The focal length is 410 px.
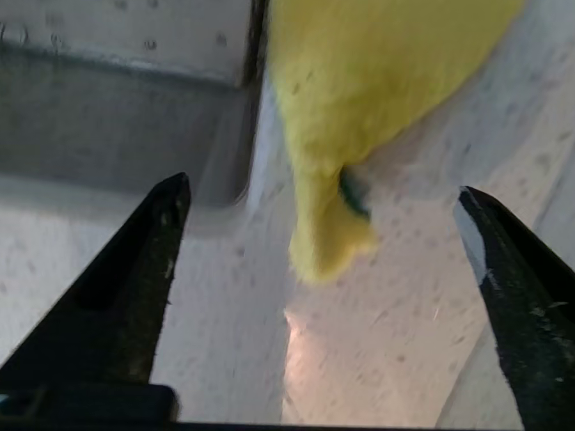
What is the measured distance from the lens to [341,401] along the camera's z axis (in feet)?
0.593

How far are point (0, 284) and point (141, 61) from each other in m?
0.219

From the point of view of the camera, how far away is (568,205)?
0.482ft

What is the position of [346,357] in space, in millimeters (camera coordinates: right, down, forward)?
(25, 58, 171)

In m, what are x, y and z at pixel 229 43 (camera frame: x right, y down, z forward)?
(-0.046, -0.136, 0.321)

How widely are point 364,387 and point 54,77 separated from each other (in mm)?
277

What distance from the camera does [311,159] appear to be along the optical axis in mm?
123

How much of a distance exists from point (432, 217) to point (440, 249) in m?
0.014

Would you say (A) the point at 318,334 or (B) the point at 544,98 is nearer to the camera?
(B) the point at 544,98

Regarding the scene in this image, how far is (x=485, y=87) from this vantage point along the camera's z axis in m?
0.129

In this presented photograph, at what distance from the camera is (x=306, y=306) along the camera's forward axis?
0.523ft

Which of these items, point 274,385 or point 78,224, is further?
point 274,385

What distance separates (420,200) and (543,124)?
1.83 inches

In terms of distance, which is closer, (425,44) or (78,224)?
(425,44)

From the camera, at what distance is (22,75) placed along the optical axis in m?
0.271

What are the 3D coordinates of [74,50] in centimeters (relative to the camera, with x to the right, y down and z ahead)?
(-16.1, -12.5, 30.8)

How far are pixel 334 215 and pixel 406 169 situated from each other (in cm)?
2.9

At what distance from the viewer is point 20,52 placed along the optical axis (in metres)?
0.305

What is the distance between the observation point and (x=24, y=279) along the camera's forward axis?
0.497ft

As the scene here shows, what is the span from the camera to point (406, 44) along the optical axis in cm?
11.8

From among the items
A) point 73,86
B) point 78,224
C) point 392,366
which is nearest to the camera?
point 78,224

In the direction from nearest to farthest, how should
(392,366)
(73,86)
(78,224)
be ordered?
(78,224)
(392,366)
(73,86)

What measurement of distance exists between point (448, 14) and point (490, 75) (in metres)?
0.025
